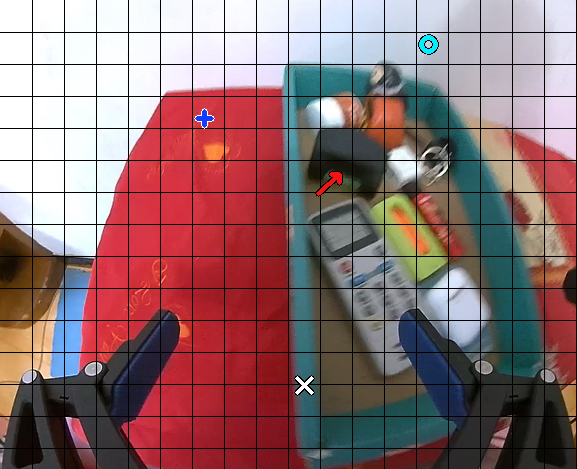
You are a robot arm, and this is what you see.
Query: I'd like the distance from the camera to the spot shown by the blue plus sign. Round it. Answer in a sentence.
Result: The range from the camera to the spot shown by the blue plus sign is 30 cm.
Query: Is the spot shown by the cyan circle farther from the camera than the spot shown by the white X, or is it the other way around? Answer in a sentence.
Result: Of the spot shown by the cyan circle and the spot shown by the white X, the one sitting further away is the spot shown by the cyan circle.
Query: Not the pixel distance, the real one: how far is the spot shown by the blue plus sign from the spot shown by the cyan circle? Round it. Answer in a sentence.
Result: The spot shown by the cyan circle lies at a distance from the spot shown by the blue plus sign of about 31 cm.
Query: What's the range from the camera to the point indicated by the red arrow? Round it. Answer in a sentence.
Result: Relative to the camera, the point indicated by the red arrow sits at a depth of 22 cm.
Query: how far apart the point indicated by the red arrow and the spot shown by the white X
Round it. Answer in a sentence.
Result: A string stretched from the point indicated by the red arrow to the spot shown by the white X would measure 17 cm.
